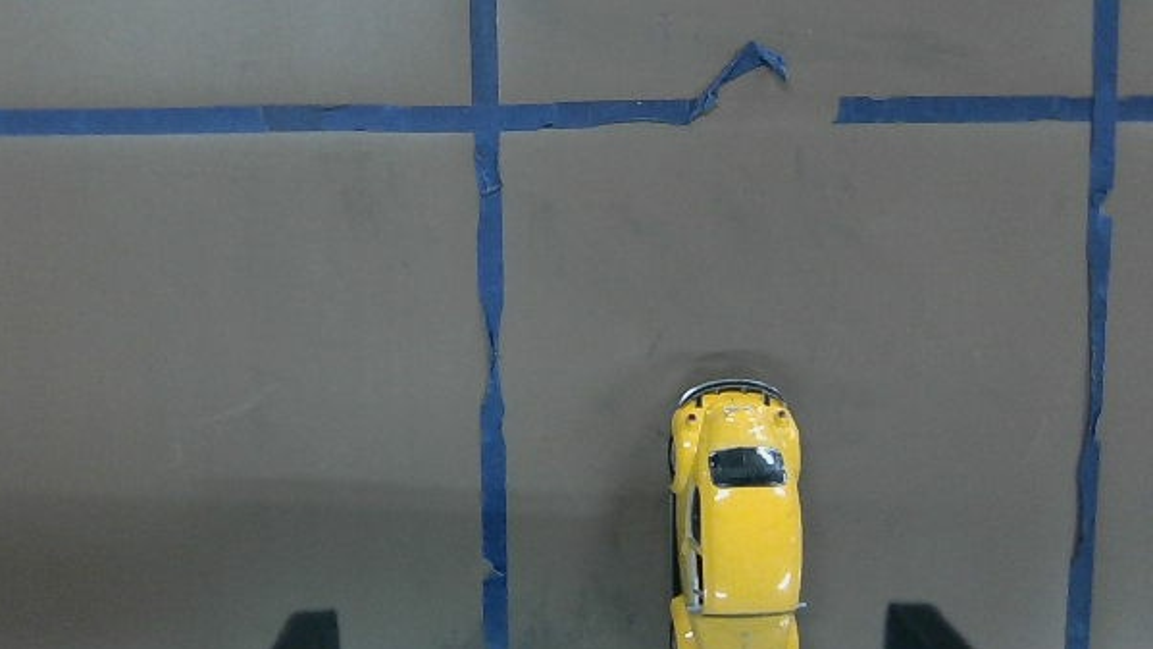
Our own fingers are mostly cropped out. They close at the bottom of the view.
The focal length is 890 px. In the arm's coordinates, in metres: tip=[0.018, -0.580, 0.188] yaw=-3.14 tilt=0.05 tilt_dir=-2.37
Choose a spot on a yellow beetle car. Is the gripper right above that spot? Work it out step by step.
Yellow beetle car: pixel (736, 455)
Going straight down, the gripper lands at: (557, 425)
Gap right in the image: about 0.063 m
Gap up in the image: about -0.005 m
Image right, in the arm's axes = (cos(yaw), sin(yaw)) = (cos(-3.14), sin(-3.14)) = (-1.000, -0.002)
Image up, in the arm's axes = (-sin(yaw), cos(yaw)) = (0.002, -1.000)
Move = gap right * image right + gap up * image up = 0.063 * (-1.000, -0.002) + (-0.005) * (0.002, -1.000) = (-0.063, 0.005) m
Target = tip + move = (0.018, -0.580) + (-0.063, 0.005) = (-0.045, -0.575) m
Length of the move = sqrt((-0.063)^2 + 0.005^2) = 0.063 m
Lined up (within 0.02 m)? 0.063 >= 0.02, so no
